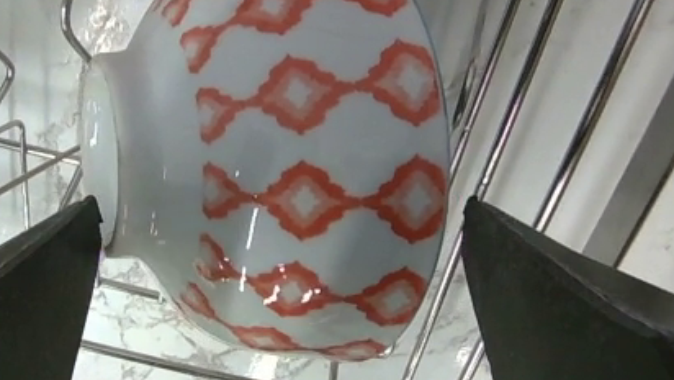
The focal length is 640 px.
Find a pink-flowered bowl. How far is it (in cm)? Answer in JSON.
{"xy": [265, 135], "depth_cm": 12.5}
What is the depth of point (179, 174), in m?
0.13
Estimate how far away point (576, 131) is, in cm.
24.2
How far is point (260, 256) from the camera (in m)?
0.13
